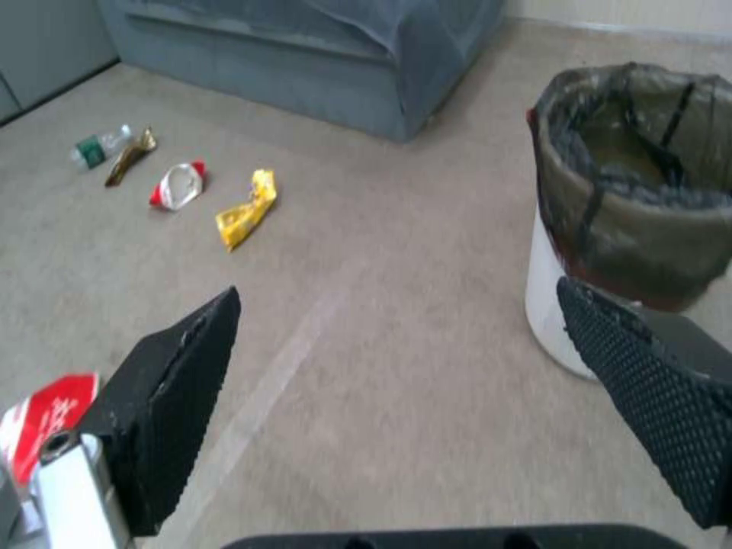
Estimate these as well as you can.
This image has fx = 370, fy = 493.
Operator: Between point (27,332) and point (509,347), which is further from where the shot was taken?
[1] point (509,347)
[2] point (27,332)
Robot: [2]
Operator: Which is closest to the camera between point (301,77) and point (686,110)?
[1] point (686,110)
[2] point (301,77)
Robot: [1]
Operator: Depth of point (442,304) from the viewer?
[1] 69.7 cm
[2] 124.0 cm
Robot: [1]
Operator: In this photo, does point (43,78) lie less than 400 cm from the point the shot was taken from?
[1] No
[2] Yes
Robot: [2]
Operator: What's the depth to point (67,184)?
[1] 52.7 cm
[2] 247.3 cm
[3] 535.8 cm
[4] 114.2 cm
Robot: [4]
